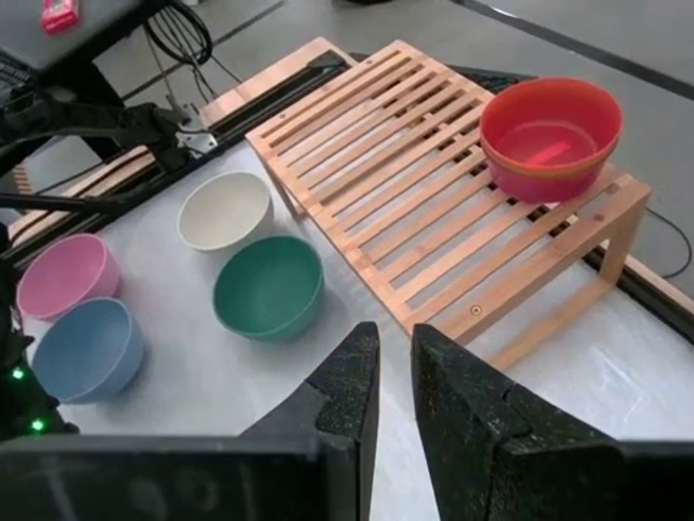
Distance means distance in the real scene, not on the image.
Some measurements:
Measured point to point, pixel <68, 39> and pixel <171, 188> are 23 in apart.
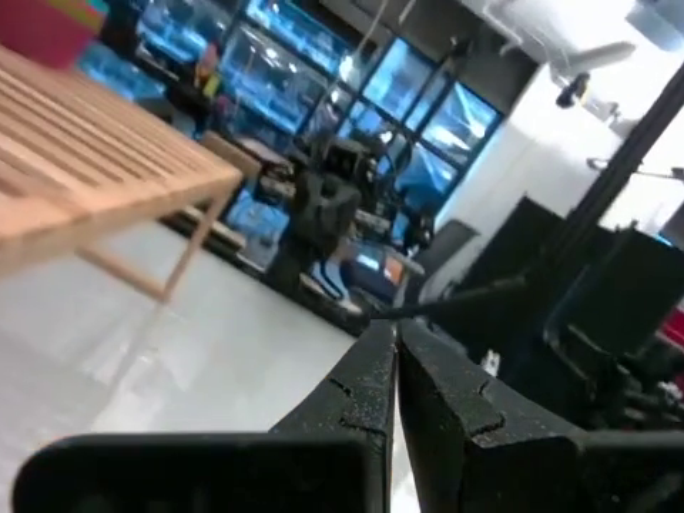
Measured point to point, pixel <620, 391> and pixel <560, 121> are 171 in apart.
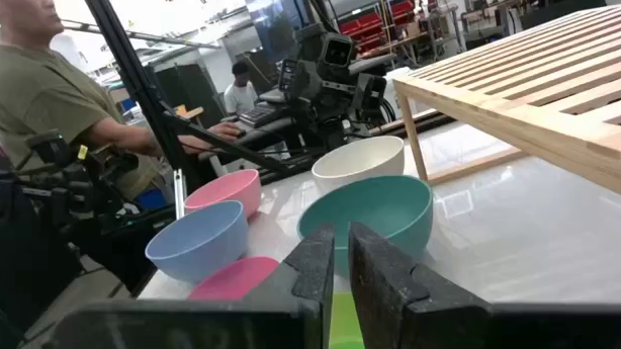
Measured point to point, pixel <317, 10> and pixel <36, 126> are 44 in apart.
